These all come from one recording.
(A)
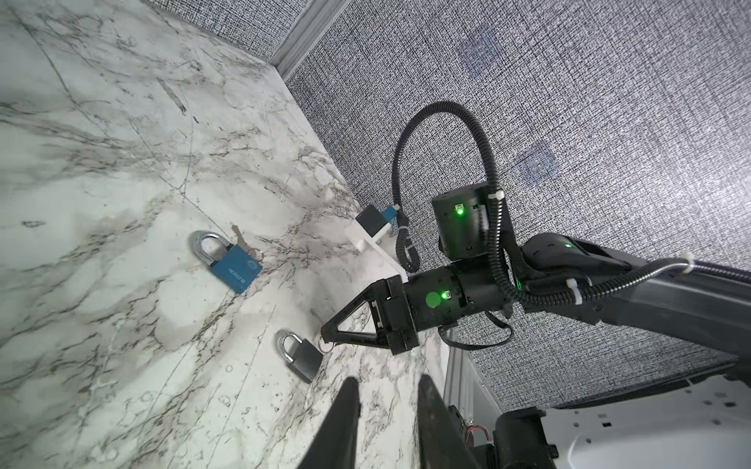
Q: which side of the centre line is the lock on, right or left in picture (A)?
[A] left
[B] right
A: A
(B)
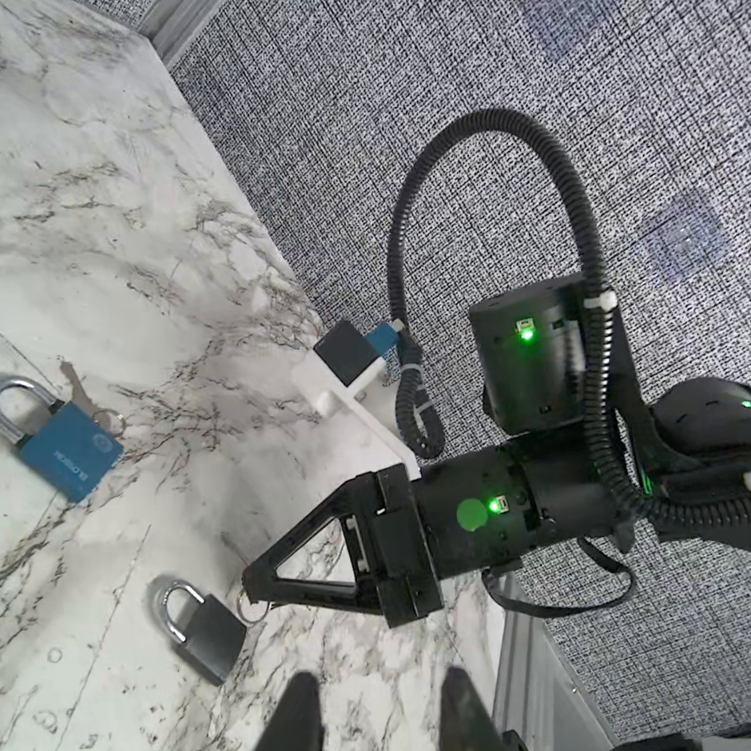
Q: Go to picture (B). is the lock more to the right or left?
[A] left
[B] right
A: A
